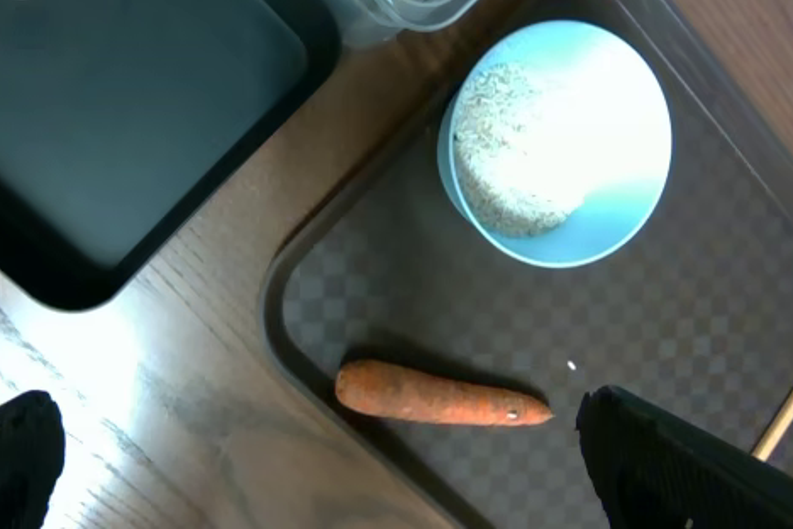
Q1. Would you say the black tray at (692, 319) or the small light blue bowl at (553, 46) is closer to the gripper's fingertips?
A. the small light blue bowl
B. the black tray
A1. A

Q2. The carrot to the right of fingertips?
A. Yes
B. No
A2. A

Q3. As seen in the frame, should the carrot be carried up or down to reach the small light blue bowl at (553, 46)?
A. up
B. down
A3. A

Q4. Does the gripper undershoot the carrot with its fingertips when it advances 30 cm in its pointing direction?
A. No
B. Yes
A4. A

